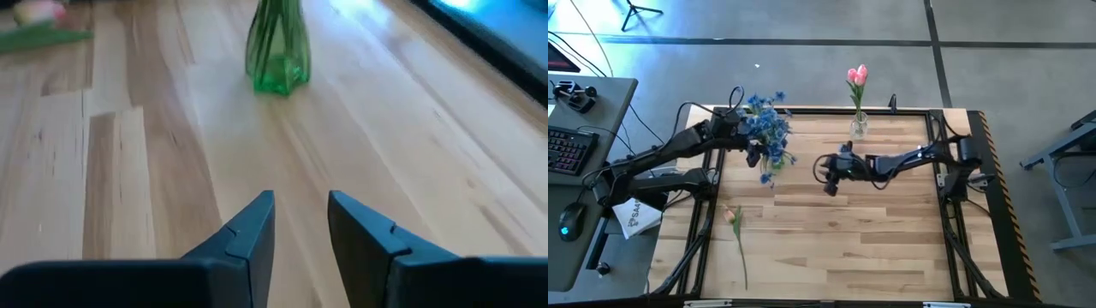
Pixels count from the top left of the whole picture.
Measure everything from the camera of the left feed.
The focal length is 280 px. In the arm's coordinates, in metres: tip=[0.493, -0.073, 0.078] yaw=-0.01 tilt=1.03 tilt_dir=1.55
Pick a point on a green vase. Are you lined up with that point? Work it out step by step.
Green vase: at (275, 51)
Spot straight below the gripper: (293, 265)
Error right in the image ≈ -0.014 m
Error up in the image ≈ 0.167 m
Image right, in the arm's axes = (cos(yaw), sin(yaw)) = (cos(-0.01), sin(-0.01)) = (1.000, -0.010)
Image up, in the arm's axes = (-sin(yaw), cos(yaw)) = (0.010, 1.000)
Move = error right · image right + error up · image up = -0.014 · (1.000, -0.010) + 0.167 · (0.010, 1.000) = (-0.012, 0.167) m
Target = tip + move = (0.493, -0.073) + (-0.012, 0.167) = (0.481, 0.094) m
Length of the move = √((-0.012)² + 0.167²) = 0.167 m
Lined up (within 0.02 m)? 0.167 ≥ 0.02, so no
